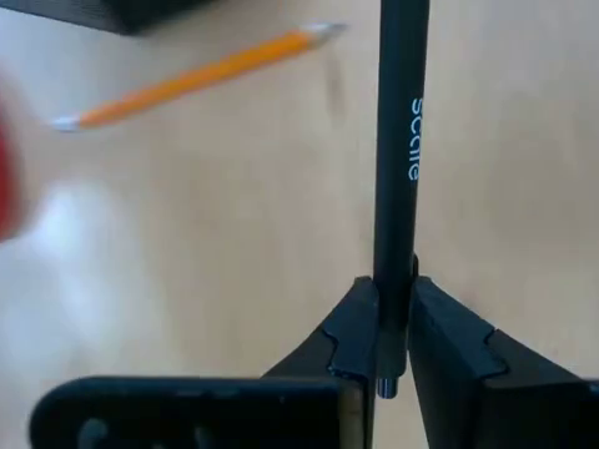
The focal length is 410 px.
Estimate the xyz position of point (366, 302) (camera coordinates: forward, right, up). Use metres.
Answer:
(0.086, 0.015, -0.017)

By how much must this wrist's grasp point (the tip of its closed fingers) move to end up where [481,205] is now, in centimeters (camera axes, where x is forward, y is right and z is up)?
(4.6, 5.0, 2.8)

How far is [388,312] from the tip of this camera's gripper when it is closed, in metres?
0.013

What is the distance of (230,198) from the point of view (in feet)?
0.685

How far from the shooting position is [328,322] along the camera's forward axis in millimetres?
77

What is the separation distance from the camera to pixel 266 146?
193mm

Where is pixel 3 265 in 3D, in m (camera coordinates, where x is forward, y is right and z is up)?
(0.308, -0.209, -0.029)

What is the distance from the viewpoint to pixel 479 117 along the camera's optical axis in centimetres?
14.8

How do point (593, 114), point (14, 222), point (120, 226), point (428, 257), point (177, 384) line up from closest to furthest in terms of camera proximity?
1. point (177, 384)
2. point (593, 114)
3. point (428, 257)
4. point (120, 226)
5. point (14, 222)

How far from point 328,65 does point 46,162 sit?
0.194 meters

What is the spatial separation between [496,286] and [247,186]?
0.402 ft

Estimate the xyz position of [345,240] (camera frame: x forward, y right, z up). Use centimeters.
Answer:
(18.4, 2.1, -0.7)

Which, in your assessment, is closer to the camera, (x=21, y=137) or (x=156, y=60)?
(x=156, y=60)

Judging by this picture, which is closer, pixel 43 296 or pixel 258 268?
pixel 258 268

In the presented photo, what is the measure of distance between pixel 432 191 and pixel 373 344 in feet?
0.348

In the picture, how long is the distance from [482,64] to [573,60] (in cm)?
3.0

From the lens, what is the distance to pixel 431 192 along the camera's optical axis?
0.161m

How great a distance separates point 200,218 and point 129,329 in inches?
3.87

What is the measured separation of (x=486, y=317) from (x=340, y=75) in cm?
11.9

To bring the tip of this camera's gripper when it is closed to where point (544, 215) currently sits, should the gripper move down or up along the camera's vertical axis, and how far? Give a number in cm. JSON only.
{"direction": "up", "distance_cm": 2.4}

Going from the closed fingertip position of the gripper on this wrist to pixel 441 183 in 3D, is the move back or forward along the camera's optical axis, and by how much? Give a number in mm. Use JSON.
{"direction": "forward", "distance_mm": 51}

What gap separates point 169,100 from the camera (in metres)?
0.213

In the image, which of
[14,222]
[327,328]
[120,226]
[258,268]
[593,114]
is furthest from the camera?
[14,222]

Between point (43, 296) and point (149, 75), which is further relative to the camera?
point (43, 296)

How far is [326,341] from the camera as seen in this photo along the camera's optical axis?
0.069 m

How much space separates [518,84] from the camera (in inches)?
5.49

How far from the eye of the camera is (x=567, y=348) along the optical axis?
14.9 cm
